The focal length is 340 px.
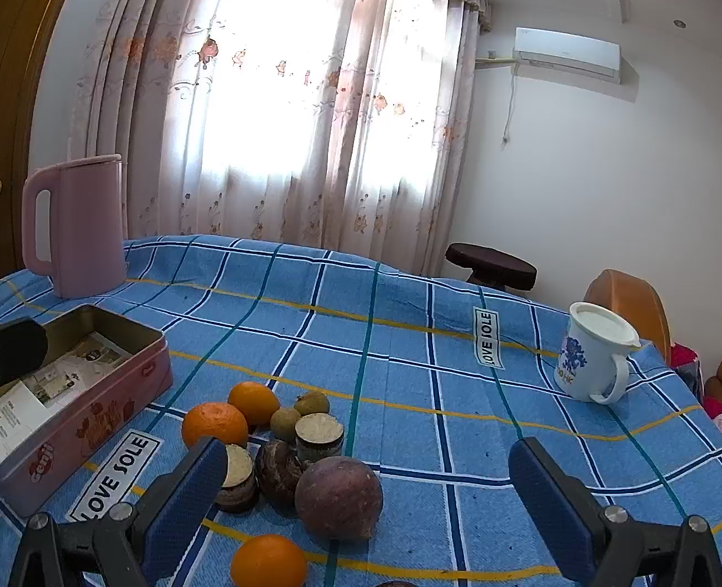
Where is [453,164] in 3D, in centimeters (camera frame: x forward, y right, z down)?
(227.3, 64.9, -94.4)

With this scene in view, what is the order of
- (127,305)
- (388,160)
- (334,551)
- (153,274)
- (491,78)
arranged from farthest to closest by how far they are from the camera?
1. (491,78)
2. (388,160)
3. (153,274)
4. (127,305)
5. (334,551)

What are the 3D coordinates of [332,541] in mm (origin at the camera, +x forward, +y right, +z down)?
(157, -18, 141)

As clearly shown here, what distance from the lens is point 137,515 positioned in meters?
0.055

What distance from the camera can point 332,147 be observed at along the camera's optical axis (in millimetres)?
1443

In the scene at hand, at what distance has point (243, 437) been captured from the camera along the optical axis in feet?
0.661

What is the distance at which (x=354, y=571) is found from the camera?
0.456 feet

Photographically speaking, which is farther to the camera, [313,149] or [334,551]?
[313,149]

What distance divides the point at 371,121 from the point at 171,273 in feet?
4.747

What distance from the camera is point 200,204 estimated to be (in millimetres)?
1121

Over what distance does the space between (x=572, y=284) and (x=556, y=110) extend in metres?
1.289

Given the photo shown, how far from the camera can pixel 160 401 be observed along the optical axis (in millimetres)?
244

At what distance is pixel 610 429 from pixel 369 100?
1.675 m

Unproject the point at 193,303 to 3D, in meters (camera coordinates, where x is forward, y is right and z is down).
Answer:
(0.424, -0.226, 0.008)

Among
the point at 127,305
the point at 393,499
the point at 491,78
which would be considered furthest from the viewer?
the point at 491,78

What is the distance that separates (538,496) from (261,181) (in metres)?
1.397

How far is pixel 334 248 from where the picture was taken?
1.694 m

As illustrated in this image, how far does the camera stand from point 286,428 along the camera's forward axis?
0.738 feet

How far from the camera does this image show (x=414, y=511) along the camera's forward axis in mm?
184

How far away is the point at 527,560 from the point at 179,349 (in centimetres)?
35.6

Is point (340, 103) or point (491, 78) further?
point (491, 78)

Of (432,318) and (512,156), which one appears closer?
(432,318)

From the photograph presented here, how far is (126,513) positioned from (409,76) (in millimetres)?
2155
